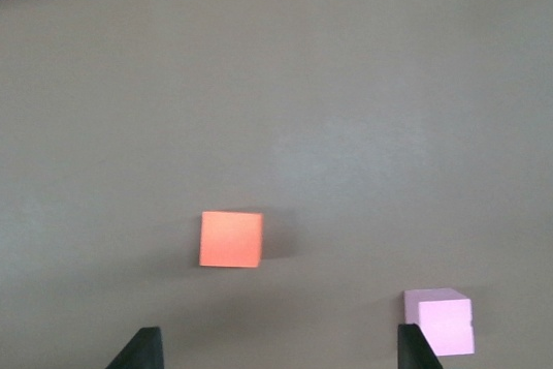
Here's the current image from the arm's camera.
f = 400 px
Which side of the photo is the pink block at (442, 311) on, left or right? -> Right
Viewed from the camera, which direction does the orange block at (230, 239) move if it trades places with the pink block at (442, 311): right or left? -> Right
